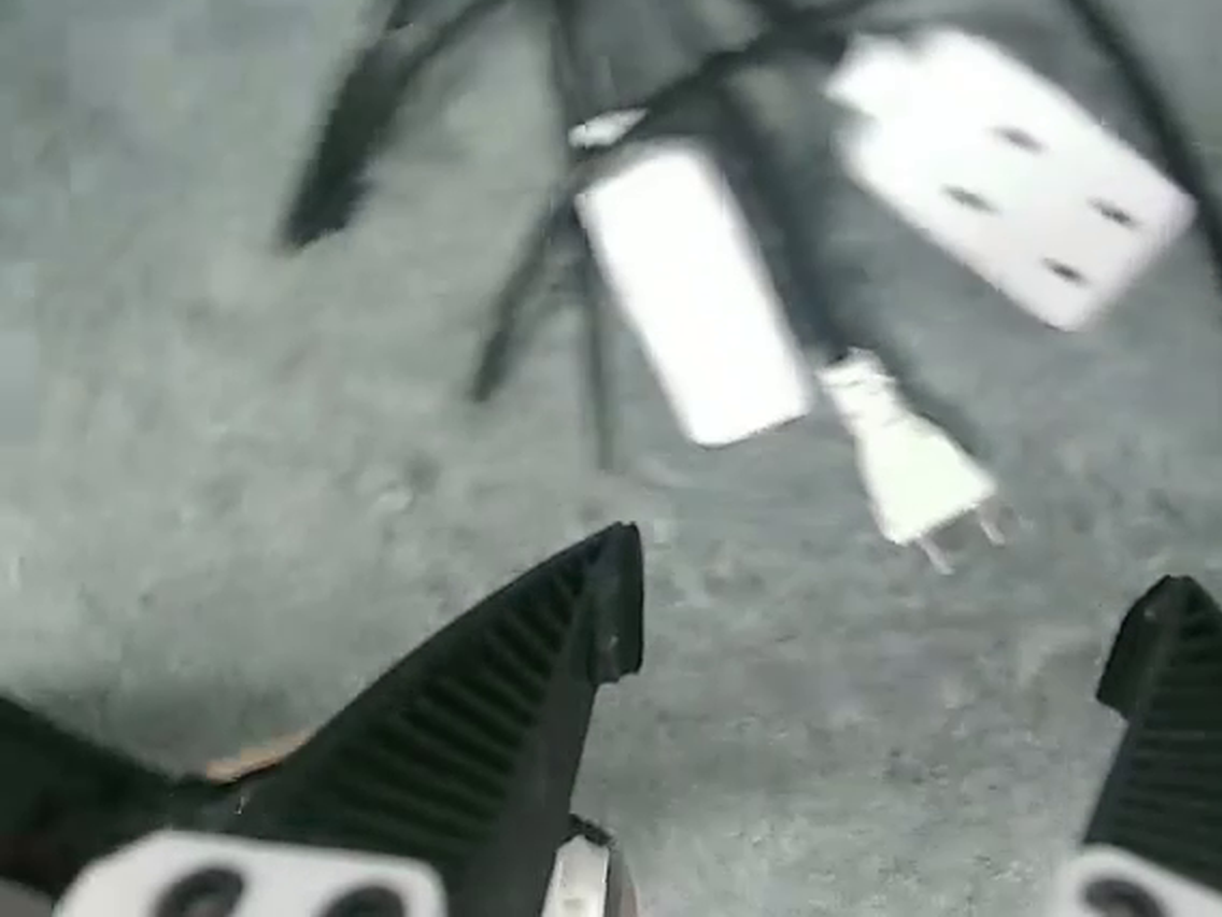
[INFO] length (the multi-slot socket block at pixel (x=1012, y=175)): 0.07 metres
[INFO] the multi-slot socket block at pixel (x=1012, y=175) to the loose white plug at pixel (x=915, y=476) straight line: 0.07 metres
